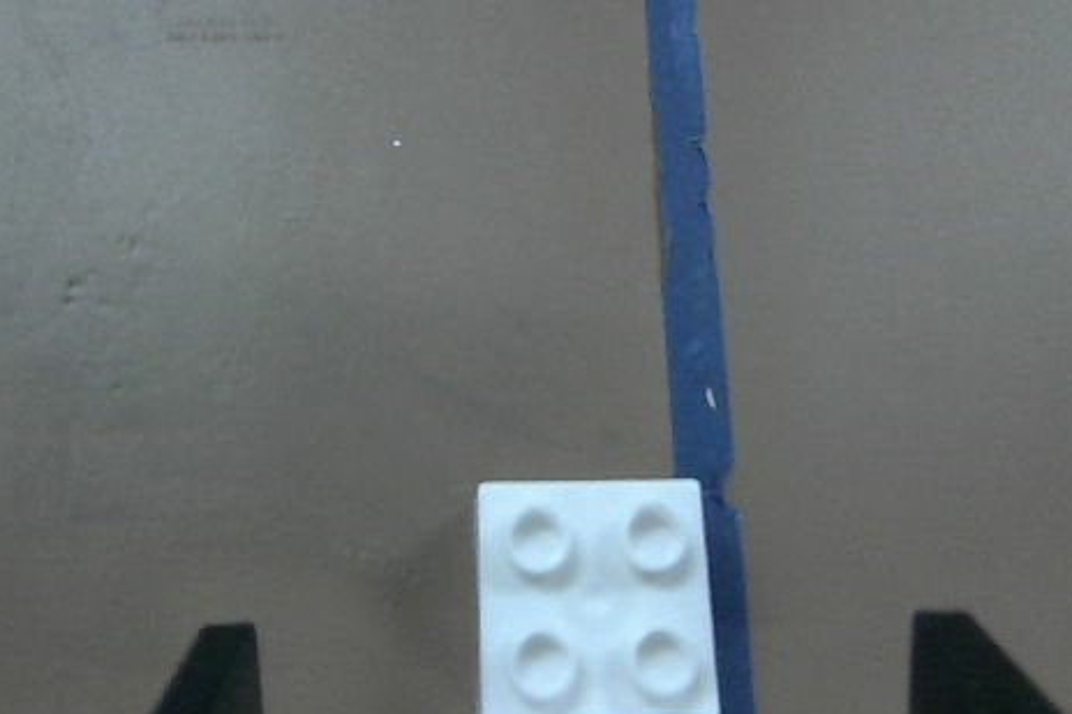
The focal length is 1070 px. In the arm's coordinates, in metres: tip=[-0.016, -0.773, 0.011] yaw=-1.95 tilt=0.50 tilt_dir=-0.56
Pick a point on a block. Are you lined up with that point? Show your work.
Block: at (594, 571)
Spot straight below the gripper: (578, 645)
Error right in the image: about 0.000 m
Error up in the image: about 0.010 m
Image right, in the arm's axes = (cos(yaw), sin(yaw)) = (cos(-1.95), sin(-1.95)) = (-0.370, -0.929)
Image up, in the arm's axes = (-sin(yaw), cos(yaw)) = (0.929, -0.370)
Move = error right * image right + error up * image up = 0.000 * (-0.370, -0.929) + 0.010 * (0.929, -0.370) = (0.009, -0.004) m
New position = tip + move = (-0.016, -0.773) + (0.009, -0.004) = (-0.007, -0.777) m
Distance to move = sqrt(0.009^2 + (-0.004)^2) = 0.010 m
Lined up (within 0.02 m)? 0.010 < 0.02, so yes
